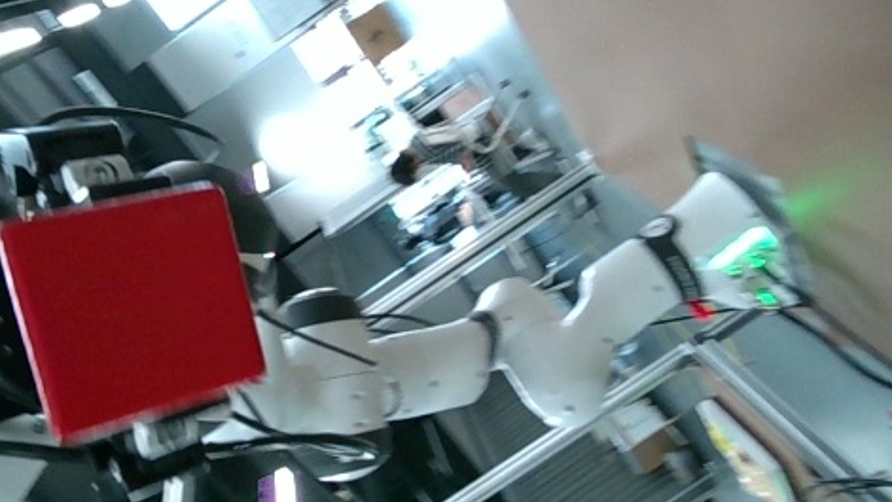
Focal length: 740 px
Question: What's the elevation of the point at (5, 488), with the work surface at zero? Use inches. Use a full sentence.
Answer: The point at (5, 488) is 22.7 in above the work surface.

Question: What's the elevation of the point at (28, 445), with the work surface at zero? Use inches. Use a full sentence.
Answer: Measured up from the work surface, the point at (28, 445) is at 21.4 in.

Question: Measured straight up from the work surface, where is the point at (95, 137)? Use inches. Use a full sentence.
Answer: Measured up from the work surface, the point at (95, 137) is at 17.6 in.

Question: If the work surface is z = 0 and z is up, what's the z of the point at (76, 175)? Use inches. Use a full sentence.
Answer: Relative to the work surface, the height of the point at (76, 175) is 17.8 in.

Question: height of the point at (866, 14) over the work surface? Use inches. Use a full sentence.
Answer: The point at (866, 14) is 0.0 in above the work surface.

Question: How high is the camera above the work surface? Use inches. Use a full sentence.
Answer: The camera is 14.2 in above the work surface.

